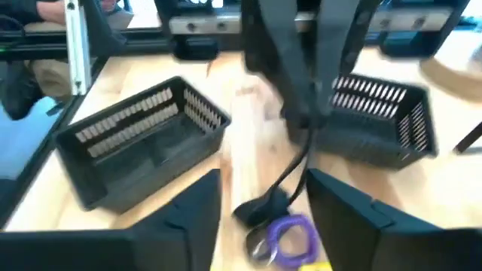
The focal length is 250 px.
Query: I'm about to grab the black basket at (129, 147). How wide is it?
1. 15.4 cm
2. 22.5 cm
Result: 1
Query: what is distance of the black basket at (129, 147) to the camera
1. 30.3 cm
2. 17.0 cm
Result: 1
